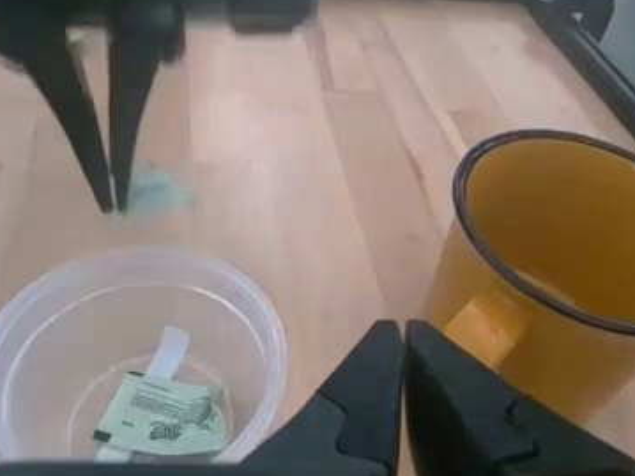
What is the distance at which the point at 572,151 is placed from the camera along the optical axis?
0.258 m

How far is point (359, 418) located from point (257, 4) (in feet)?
0.707

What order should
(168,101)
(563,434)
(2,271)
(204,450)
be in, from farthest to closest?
(168,101)
(2,271)
(204,450)
(563,434)

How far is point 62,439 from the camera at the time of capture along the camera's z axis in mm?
225

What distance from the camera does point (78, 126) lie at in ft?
0.785

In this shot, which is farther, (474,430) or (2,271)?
(2,271)

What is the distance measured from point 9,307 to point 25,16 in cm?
10.6

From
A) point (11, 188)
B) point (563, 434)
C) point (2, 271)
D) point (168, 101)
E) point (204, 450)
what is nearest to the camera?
point (563, 434)

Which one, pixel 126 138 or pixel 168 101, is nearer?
pixel 126 138

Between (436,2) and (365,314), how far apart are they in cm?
40.0

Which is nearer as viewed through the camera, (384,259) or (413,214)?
(384,259)

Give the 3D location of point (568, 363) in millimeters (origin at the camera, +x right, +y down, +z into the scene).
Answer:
(92, 46, 202)

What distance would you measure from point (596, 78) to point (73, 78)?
42.8 centimetres

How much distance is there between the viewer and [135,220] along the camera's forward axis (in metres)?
0.322

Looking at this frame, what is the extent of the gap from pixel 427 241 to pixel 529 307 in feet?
0.472

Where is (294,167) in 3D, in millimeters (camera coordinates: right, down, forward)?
(-14, -44, 368)

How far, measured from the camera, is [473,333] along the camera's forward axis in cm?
19.5

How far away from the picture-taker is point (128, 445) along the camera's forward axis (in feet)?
0.743

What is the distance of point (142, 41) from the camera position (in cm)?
23.4

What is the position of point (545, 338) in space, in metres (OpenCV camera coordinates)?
(0.081, 0.036, 0.196)

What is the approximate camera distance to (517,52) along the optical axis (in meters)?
0.518

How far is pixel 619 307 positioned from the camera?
263mm

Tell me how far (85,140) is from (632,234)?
0.798 ft
